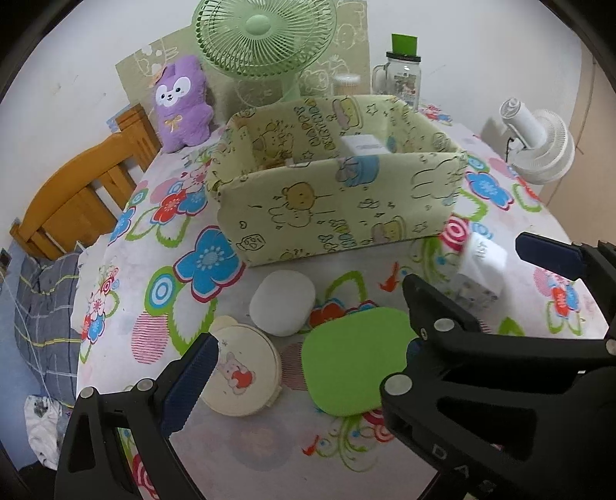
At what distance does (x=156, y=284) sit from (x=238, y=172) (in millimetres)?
151

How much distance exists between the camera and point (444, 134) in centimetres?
15.3

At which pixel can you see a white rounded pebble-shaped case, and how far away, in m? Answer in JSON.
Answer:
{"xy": [283, 302], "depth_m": 0.180}

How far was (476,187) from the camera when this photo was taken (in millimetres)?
254

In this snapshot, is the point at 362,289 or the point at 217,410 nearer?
the point at 217,410

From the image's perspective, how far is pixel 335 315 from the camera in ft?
0.61

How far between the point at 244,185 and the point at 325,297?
11.0 centimetres

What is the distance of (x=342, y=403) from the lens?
14.2 centimetres

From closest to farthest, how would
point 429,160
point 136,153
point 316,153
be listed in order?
point 429,160 → point 316,153 → point 136,153

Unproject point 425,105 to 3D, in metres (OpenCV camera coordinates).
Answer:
(0.289, -0.415, 0.440)

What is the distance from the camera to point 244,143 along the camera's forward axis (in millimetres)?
230

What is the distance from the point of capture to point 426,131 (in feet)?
0.57

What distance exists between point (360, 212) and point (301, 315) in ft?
0.29

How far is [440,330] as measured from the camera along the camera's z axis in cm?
6.4

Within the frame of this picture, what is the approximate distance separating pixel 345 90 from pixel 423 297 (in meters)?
0.50

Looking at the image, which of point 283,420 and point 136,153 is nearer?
point 283,420

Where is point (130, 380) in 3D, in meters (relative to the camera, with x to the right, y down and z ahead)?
(-0.178, 0.111, 0.164)

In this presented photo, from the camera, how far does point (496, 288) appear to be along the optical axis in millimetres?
151
